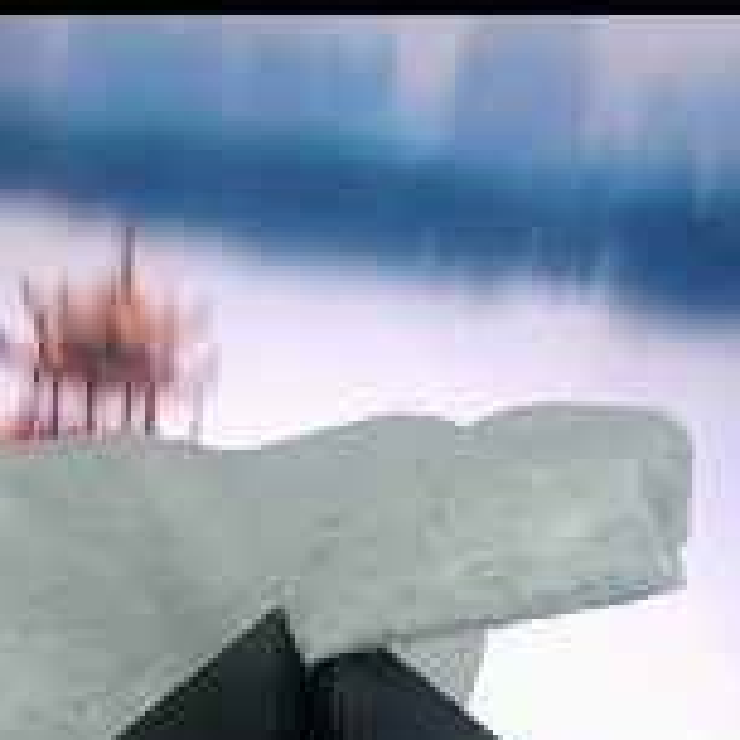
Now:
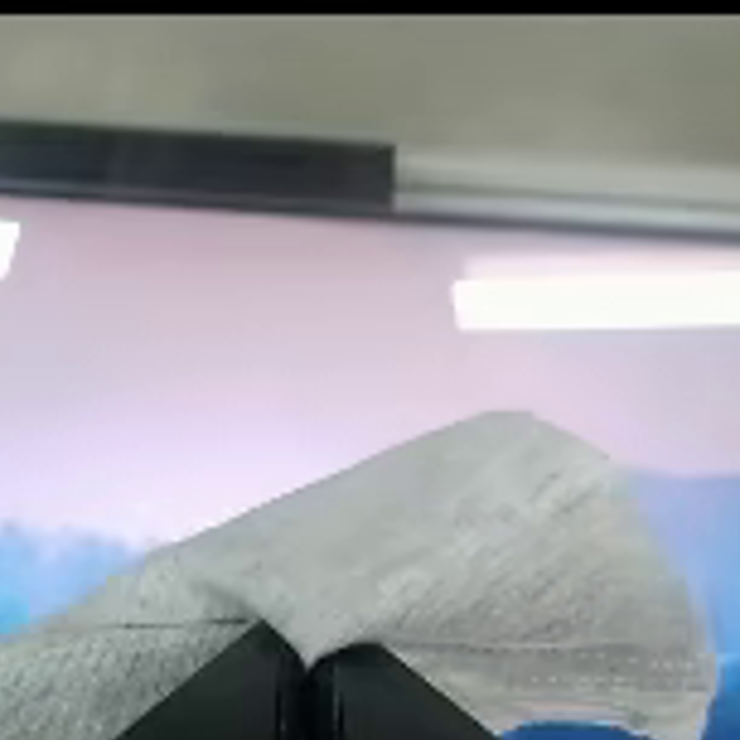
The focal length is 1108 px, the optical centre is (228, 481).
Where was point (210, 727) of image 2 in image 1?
on the gripper
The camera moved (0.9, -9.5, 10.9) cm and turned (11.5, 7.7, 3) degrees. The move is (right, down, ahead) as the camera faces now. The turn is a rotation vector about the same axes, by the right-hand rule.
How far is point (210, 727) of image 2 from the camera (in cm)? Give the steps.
Match in image 1: it moves with the camera, so can't triangulate
Depth ≈ 12.0 cm
